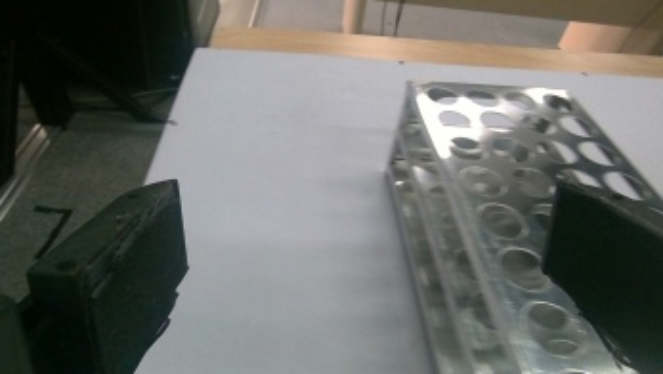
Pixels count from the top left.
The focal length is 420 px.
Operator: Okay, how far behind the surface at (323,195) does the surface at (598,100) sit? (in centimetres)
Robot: 13
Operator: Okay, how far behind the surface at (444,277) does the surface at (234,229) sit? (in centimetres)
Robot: 6
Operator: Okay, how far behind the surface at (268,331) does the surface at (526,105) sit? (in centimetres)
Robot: 4
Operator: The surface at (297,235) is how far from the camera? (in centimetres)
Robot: 25
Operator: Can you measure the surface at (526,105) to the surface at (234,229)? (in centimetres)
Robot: 18
